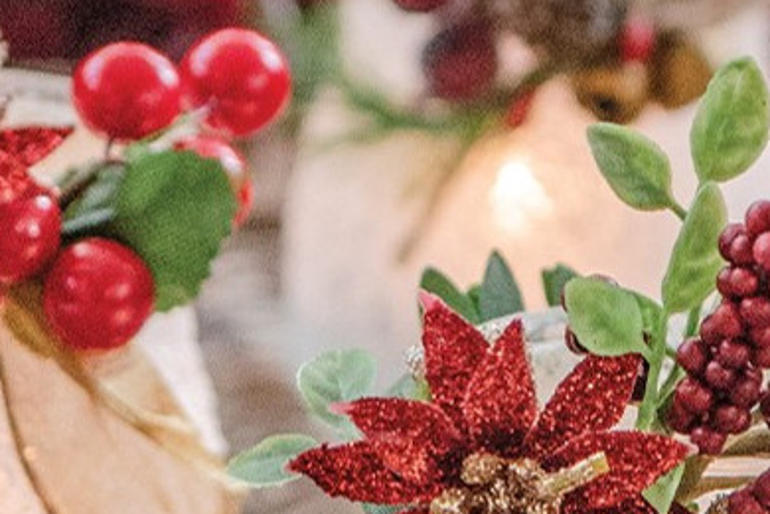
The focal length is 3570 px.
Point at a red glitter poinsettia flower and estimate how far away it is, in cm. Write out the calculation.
Location: (502, 497)
Edge pixels: (291, 467), (680, 459)
Apparent size = √((680 − 291)² + (467 − 459)²) = 389 px
True size ≈ 4.6 cm
Distance = focal length × true size / apparent size = 3570 × 4.6 / 389 = 42.2 cm
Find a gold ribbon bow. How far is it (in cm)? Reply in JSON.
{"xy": [44, 386], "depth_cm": 49.9}
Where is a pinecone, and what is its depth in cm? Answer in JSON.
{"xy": [557, 6], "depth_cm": 60.0}
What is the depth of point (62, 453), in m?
0.499
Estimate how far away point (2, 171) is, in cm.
47.6
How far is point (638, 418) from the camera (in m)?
0.421
